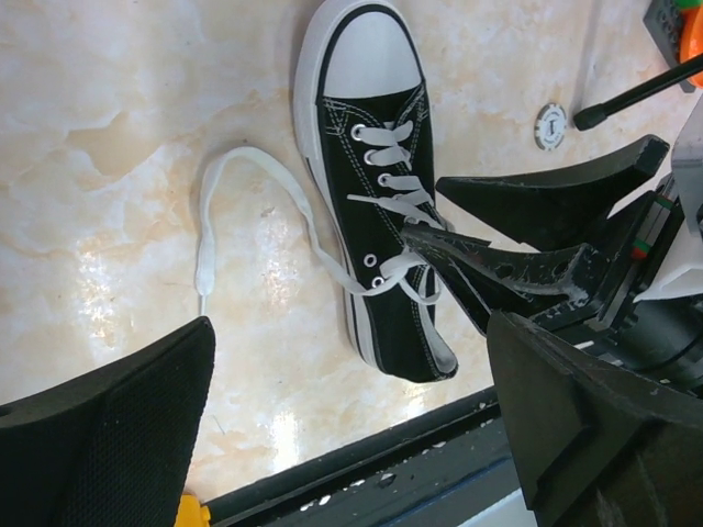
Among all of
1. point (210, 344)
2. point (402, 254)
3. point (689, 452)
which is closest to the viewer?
point (689, 452)

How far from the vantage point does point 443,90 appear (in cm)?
34.2

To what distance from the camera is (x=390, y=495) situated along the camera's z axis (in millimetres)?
432

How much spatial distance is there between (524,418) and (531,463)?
11mm

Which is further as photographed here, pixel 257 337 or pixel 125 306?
pixel 257 337

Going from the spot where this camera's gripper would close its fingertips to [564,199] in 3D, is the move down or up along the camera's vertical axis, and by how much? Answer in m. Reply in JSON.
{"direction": "up", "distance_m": 0.050}

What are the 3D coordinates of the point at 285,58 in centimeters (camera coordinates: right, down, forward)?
(-3.8, -11.9, 27.5)

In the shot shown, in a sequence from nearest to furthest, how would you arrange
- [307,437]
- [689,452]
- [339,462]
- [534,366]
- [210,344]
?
[689,452] < [534,366] < [210,344] < [307,437] < [339,462]

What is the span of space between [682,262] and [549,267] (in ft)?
0.148

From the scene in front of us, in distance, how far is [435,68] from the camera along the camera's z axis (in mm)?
333

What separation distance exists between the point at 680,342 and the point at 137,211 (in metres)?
0.268

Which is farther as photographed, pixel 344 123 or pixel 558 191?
pixel 344 123

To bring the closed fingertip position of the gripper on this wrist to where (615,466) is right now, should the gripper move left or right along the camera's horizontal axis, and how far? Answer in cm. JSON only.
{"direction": "right", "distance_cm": 4.2}

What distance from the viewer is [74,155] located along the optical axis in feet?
0.765

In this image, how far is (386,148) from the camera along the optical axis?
10.87 inches

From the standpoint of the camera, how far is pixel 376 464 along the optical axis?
415 mm

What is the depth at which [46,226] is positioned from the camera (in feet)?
0.772

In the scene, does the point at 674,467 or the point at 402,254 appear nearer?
the point at 674,467

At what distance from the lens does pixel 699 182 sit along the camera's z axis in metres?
0.141

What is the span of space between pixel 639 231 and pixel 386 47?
16.5 cm

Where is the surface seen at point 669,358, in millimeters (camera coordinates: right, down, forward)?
(136, 41, 200)

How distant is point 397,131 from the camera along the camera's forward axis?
28.2cm

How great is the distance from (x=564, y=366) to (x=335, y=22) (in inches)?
8.56

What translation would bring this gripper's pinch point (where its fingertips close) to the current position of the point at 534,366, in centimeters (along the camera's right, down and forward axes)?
(4.2, 0.5, -3.7)

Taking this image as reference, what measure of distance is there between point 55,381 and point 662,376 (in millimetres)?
302

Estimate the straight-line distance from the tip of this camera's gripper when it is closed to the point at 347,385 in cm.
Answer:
23.5

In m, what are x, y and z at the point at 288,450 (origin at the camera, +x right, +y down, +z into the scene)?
(-0.048, 0.141, 0.358)
